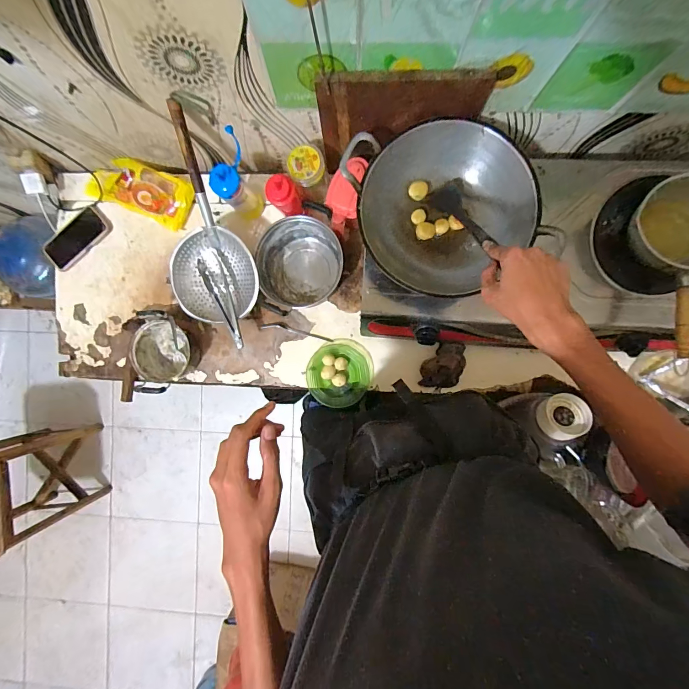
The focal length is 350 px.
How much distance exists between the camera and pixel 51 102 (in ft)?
2.057

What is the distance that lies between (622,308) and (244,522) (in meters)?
0.841

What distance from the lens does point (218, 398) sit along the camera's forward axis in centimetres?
147.6

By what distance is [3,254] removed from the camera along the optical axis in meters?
1.113

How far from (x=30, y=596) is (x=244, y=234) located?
1.809 meters

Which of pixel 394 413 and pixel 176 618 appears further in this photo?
pixel 176 618

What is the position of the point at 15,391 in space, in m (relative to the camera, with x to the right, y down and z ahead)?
(-1.433, 0.207, 1.476)

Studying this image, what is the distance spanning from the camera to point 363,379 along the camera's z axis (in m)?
0.844

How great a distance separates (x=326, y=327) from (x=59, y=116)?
26.06 inches

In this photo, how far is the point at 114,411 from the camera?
1.465 metres

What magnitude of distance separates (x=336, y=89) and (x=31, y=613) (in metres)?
2.184

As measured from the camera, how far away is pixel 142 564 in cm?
145.7

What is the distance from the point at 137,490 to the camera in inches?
58.23

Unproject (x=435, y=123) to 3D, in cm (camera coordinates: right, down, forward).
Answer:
(15.2, -37.5, 62.4)

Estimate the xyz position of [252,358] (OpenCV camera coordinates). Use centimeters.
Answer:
(-22.7, 3.5, 85.0)

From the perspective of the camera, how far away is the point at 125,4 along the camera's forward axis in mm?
456

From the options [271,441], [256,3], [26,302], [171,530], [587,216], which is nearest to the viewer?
[271,441]

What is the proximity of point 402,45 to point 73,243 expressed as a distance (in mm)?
838

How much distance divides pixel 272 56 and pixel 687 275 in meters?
0.765

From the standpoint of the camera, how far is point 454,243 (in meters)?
0.715

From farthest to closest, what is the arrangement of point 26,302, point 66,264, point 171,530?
point 171,530, point 26,302, point 66,264

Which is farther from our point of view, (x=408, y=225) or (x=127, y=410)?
(x=127, y=410)

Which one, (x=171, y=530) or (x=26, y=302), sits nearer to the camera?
(x=26, y=302)
